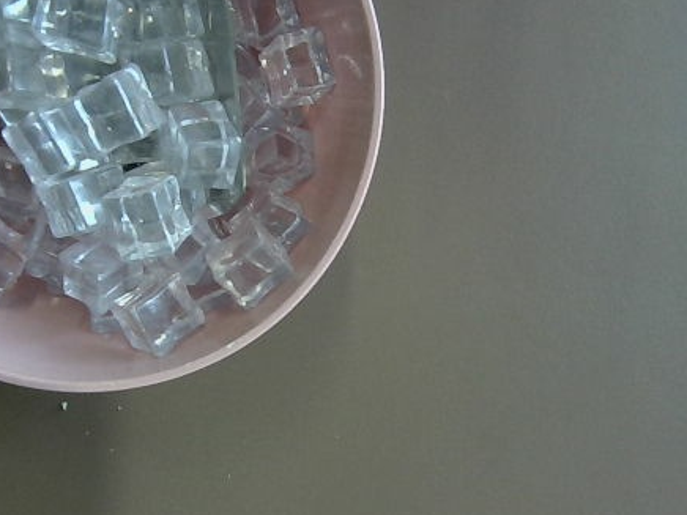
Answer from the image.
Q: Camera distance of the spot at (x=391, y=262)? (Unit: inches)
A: It's about 13.6in away.
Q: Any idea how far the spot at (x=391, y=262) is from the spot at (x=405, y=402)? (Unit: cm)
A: About 6.8cm, straight-line.
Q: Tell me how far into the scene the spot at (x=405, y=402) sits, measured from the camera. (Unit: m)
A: Estimated at 0.351m.
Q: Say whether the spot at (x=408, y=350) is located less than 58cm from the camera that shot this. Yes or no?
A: yes
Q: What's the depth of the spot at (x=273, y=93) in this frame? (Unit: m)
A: The spot at (x=273, y=93) sits about 0.284m away.
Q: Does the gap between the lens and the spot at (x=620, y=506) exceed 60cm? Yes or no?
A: no
